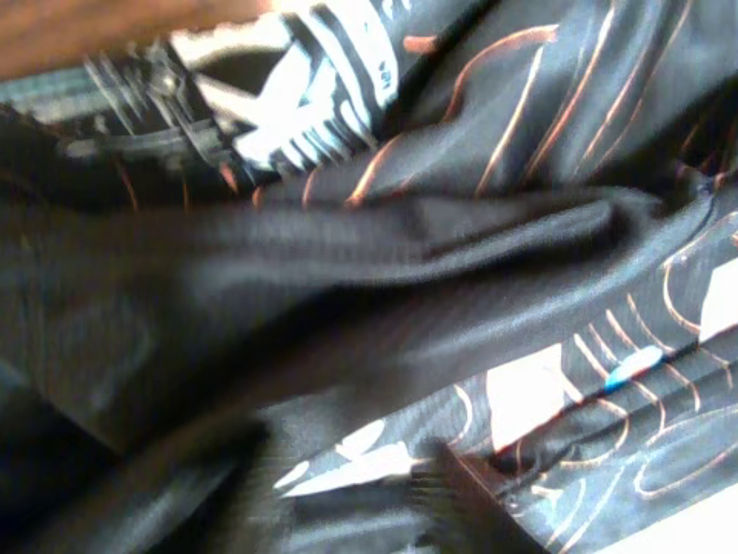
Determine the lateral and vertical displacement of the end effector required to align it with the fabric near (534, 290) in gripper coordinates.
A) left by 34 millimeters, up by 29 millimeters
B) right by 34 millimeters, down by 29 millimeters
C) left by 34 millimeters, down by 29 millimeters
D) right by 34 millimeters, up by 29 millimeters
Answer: D) right by 34 millimeters, up by 29 millimeters
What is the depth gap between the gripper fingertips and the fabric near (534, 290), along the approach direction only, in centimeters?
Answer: 1.2 centimeters.
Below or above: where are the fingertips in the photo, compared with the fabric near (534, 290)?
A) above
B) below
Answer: B) below
